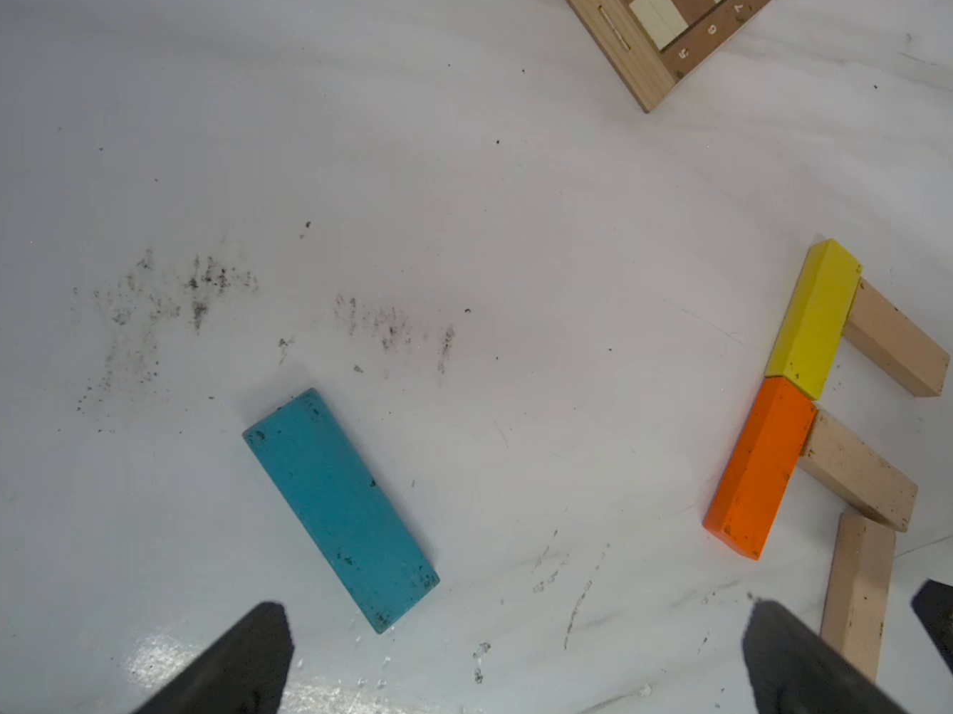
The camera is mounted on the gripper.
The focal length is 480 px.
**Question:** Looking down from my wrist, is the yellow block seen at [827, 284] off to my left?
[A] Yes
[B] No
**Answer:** [B]

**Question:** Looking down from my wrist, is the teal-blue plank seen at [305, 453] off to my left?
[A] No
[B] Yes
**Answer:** [B]

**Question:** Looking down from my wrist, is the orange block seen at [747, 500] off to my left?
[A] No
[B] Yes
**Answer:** [A]

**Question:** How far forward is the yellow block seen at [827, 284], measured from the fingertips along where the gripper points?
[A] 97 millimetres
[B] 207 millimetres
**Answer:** [B]

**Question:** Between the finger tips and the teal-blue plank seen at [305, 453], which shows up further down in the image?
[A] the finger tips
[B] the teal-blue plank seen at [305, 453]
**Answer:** [A]

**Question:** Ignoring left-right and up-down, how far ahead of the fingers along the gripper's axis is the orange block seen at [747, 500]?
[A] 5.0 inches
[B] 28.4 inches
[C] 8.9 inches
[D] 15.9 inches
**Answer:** [A]

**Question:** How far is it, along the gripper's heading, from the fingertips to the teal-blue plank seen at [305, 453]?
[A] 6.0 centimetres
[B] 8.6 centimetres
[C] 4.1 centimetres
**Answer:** [B]

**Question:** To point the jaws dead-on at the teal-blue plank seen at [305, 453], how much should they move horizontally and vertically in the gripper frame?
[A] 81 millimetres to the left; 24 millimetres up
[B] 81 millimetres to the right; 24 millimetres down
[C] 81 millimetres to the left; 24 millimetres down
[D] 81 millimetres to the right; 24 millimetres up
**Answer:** [C]

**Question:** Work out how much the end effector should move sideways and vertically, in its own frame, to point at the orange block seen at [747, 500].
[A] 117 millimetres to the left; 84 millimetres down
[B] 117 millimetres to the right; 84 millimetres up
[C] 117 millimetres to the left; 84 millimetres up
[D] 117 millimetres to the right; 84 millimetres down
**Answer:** [D]

